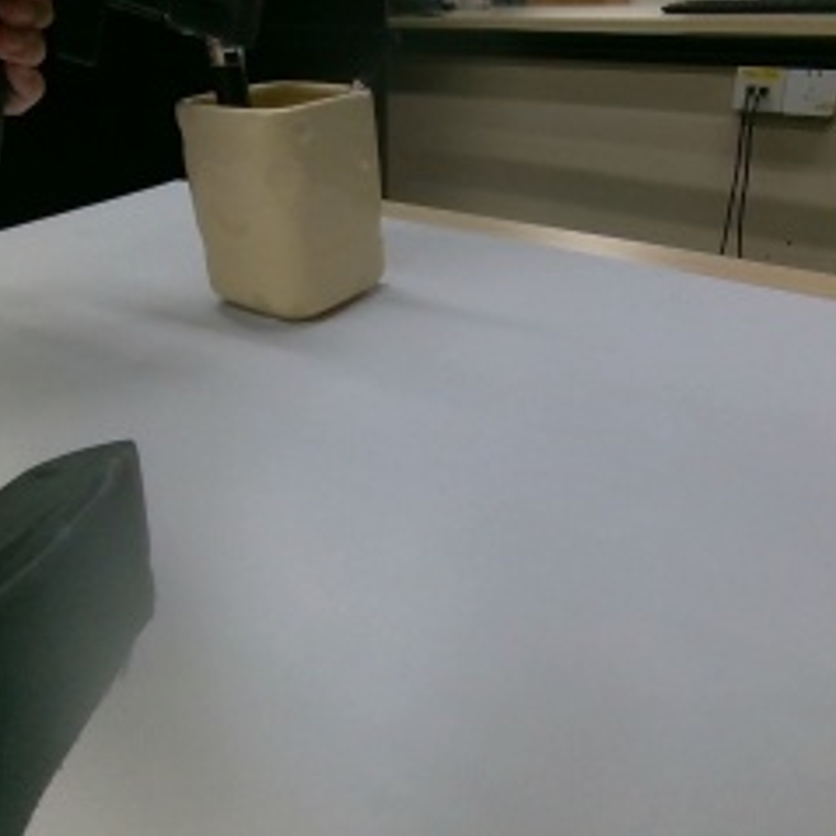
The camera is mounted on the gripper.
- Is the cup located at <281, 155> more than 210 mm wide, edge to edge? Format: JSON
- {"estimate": false}
